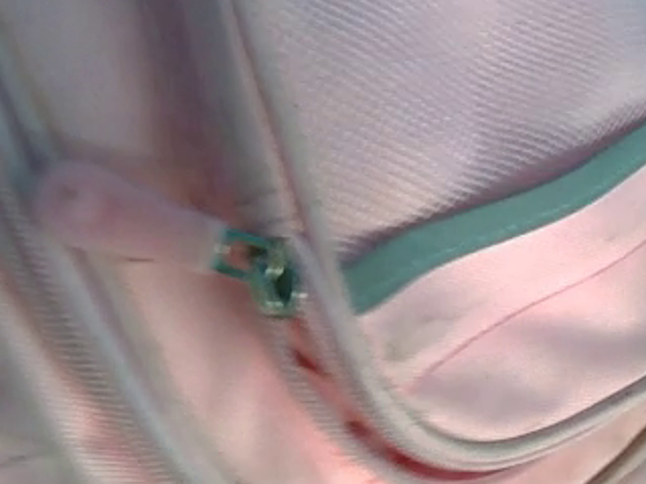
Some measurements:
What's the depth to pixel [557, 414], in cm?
Roughly 16.7 cm from the viewpoint.
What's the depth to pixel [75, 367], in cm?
Roughly 14.6 cm from the viewpoint.
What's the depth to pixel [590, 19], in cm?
Roughly 18.8 cm from the viewpoint.
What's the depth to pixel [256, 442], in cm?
Roughly 15.2 cm from the viewpoint.
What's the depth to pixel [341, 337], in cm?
Roughly 14.0 cm from the viewpoint.
